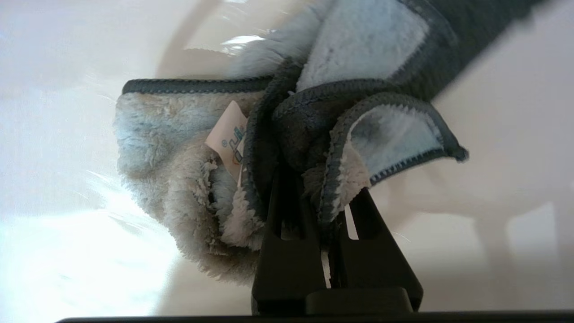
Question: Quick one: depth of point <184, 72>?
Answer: Approximately 0.146 m.

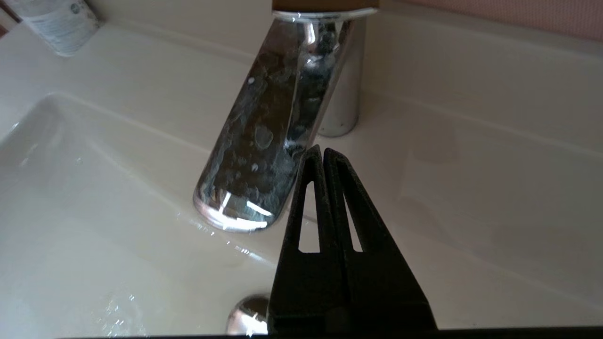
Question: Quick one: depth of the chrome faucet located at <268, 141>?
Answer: Approximately 0.099 m.

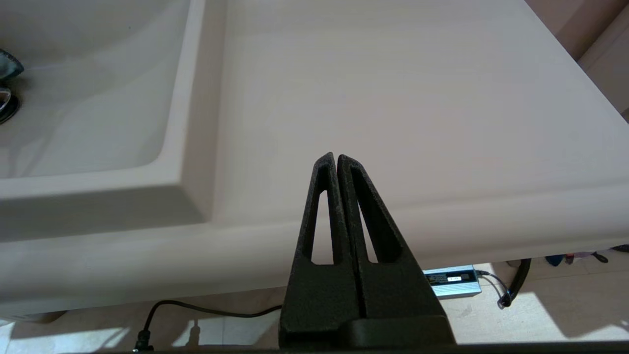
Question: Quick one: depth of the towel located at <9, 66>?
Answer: Approximately 0.387 m.

